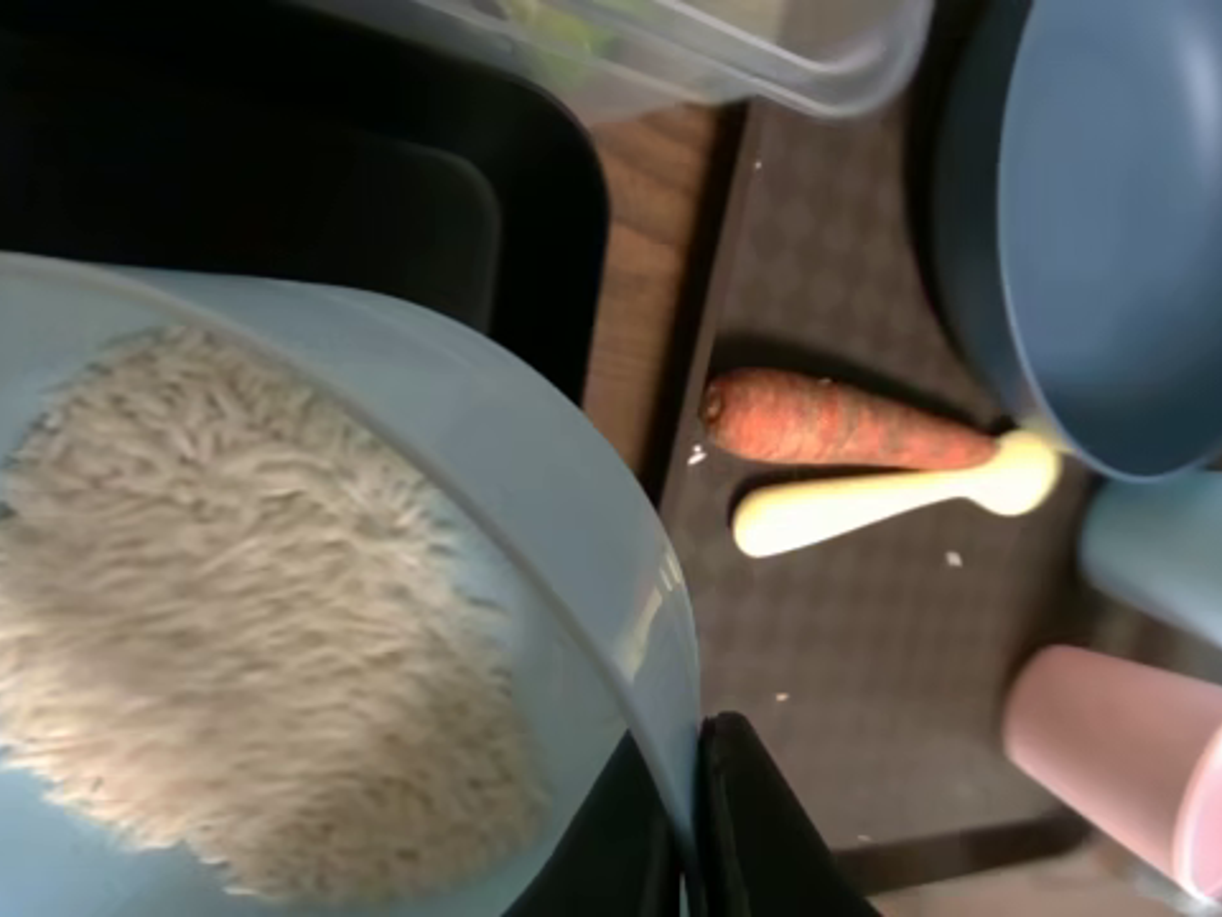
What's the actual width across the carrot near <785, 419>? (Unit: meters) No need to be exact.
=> 0.02m
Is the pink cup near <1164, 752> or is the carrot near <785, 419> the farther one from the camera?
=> the pink cup
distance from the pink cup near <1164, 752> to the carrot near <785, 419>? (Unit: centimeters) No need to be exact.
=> 19cm
